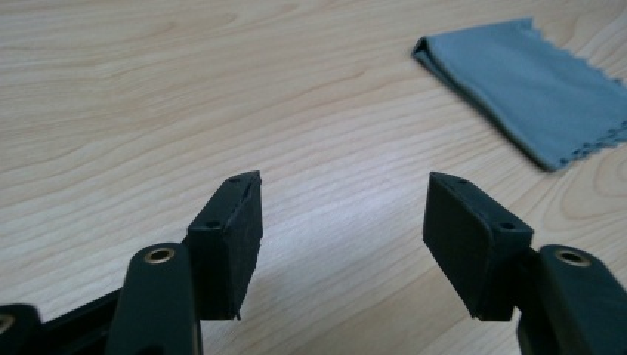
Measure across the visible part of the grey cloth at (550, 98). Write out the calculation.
True size ≈ 12.1 cm
Edge pixels: (468, 28), (605, 145)
Size in pixels = sqrt((605 - 468)^2 + (145 - 28)^2) = 180 px
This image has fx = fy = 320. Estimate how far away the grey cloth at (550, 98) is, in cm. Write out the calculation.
Depth = focal length * true size / size in pixels = 320 * 12.1 / 180 = 21.5 cm
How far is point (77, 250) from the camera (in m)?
0.115
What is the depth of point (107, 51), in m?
0.189
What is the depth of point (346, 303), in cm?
11.4
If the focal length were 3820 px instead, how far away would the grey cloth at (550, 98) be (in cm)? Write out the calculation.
Depth = focal length * true size / size in pixels = 3820 * 12.1 / 180 = 256.8 cm
